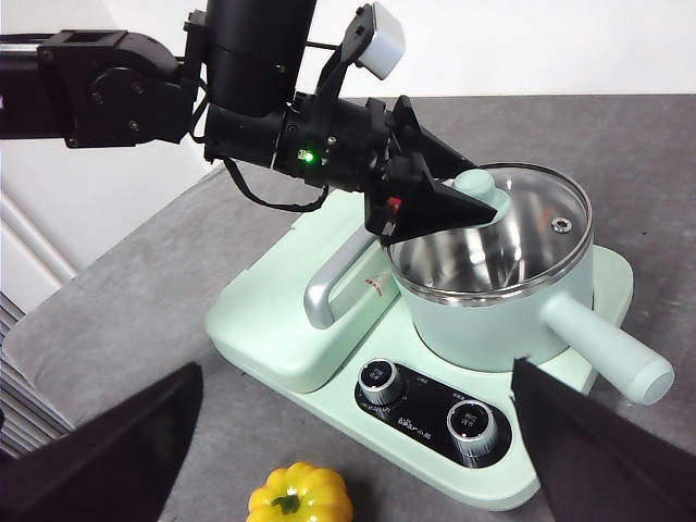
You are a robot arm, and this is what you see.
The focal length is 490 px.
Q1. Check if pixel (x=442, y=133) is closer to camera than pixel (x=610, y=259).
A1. No.

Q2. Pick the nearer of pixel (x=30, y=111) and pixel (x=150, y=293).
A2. Pixel (x=30, y=111).

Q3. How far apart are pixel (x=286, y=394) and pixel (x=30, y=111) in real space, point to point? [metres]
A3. Around 0.295 m.

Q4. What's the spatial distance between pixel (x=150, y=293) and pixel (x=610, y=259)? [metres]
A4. Around 0.610 m.

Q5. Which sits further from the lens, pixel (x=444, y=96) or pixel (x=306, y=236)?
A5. Pixel (x=444, y=96).

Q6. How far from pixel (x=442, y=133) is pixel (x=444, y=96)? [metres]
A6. Around 0.138 m.

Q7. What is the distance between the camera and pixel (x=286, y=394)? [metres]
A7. Around 0.451 m.

